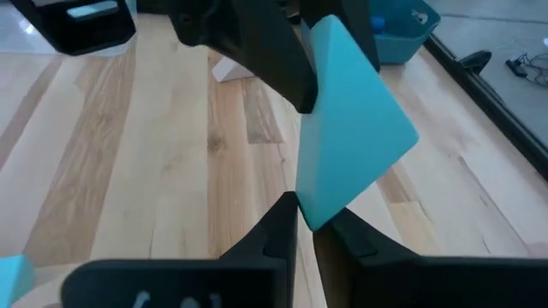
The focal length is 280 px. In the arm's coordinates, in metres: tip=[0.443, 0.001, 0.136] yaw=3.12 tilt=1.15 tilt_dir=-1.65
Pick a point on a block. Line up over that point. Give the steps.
Block: pixel (343, 128)
Going straight down, the gripper lands at: (304, 201)
Offset right in the picture ≈ 0.004 m
Offset up in the picture ≈ 0.000 m
Picture right, in the arm's axes = (cos(yaw), sin(yaw)) = (cos(3.12), sin(3.12)) = (-1.000, 0.022)
Picture up, in the arm's axes = (-sin(yaw), cos(yaw)) = (-0.022, -1.000)
Move = offset right × picture right + offset up × picture up = 0.004 × (-1.000, 0.022) + 0.000 × (-0.022, -1.000) = (-0.004, 0.000) m
Target = tip + move = (0.443, 0.001) + (-0.004, 0.000) = (0.439, 0.001) m
Distance to move = √((-0.004)² + 0.000²) = 0.004 m
Lined up to begin with (within 0.02 m)? 0.004 < 0.02, so yes
